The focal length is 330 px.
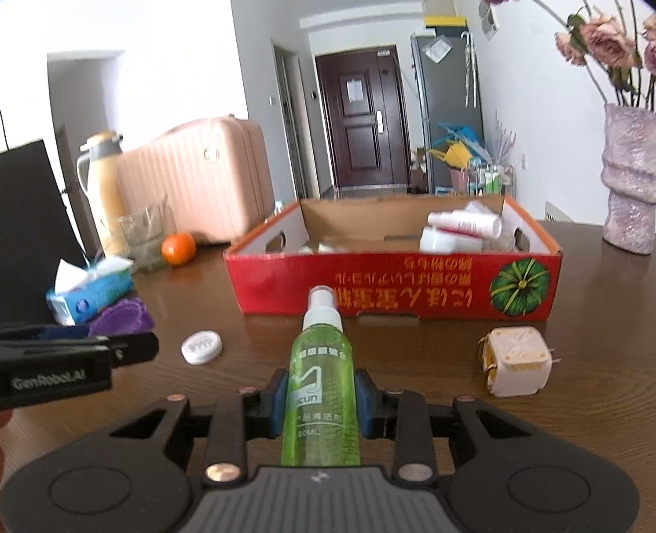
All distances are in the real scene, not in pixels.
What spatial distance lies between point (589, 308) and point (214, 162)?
0.58 metres

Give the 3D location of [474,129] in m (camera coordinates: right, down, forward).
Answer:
(1.321, -1.265, 2.578)

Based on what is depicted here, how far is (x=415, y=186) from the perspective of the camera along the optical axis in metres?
4.17

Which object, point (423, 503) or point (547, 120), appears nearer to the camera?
point (423, 503)

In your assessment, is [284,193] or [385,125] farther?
[385,125]

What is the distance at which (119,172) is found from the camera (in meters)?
0.57

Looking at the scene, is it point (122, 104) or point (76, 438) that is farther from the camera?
point (122, 104)

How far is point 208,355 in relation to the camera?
282 mm

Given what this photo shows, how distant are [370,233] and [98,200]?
24.37 inches

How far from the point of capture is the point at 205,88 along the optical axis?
253.2cm

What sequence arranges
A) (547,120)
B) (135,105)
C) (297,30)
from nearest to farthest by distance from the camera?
(547,120)
(135,105)
(297,30)

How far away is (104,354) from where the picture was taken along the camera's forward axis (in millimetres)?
114

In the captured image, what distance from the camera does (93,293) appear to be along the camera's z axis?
403 mm

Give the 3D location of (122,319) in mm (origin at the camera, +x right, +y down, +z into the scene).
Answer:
(-140, 33, 190)

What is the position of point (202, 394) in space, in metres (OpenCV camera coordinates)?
(-0.104, 0.104, 0.242)

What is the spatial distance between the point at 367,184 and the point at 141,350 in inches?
191.56

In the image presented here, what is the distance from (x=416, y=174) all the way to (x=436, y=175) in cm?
135.4

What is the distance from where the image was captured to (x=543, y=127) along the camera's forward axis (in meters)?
1.18

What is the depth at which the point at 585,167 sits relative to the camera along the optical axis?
33.17 inches

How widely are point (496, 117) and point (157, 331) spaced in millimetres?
2507

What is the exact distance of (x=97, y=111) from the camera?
9.373 feet

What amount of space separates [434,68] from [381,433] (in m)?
3.12

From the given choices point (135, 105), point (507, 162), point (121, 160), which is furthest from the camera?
point (135, 105)
